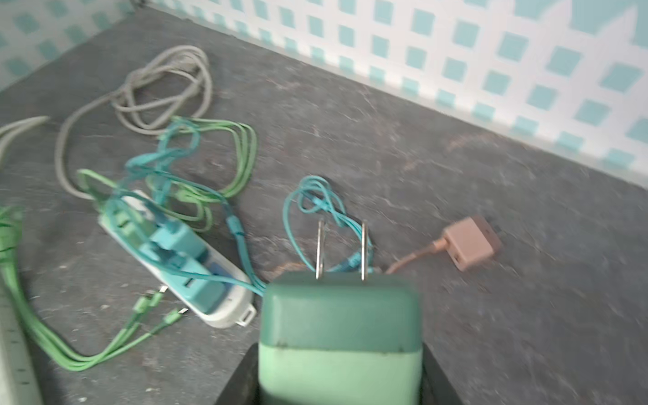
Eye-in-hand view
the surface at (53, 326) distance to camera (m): 0.32
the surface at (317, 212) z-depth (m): 0.37
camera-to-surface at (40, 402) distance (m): 0.28
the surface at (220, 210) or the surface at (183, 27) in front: surface at (220, 210)
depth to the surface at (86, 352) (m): 0.31
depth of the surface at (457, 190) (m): 0.37
